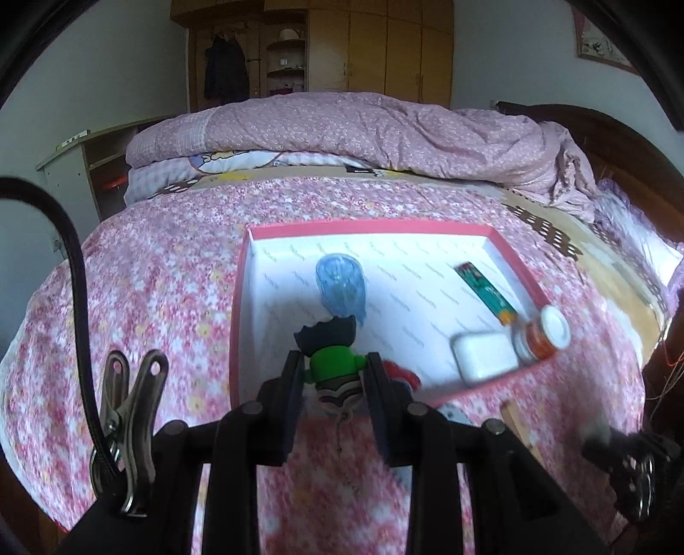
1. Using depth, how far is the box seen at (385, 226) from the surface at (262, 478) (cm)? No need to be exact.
24 cm
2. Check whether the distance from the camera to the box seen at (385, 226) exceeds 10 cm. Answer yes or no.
Yes
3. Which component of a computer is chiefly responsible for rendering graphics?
The graphics processing unit (GPU).
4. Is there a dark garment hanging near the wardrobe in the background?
Yes, there is.
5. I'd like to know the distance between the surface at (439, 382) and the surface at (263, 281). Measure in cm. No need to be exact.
17 cm
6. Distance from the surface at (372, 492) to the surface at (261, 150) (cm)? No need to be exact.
73 cm
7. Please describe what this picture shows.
A black gripper holds a small green, black and striped object above a shallow pink-edged white tray containing several small items, all on a bed with floral covers in a bedroom.
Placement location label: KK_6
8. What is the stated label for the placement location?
KK_6
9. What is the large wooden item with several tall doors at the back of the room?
It is a wardrobe.
